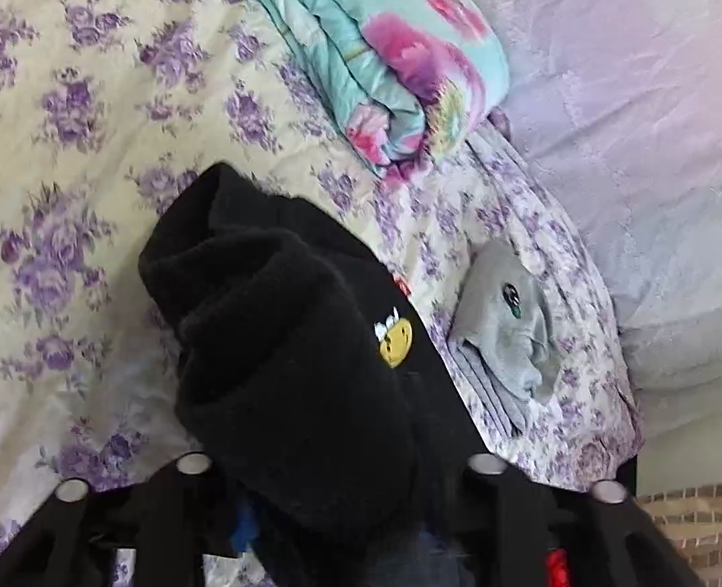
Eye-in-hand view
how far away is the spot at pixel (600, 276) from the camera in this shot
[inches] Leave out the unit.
30.1
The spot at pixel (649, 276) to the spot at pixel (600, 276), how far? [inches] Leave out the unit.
4.5
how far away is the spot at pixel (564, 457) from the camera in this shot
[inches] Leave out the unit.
31.1
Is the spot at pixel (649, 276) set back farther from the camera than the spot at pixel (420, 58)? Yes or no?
yes
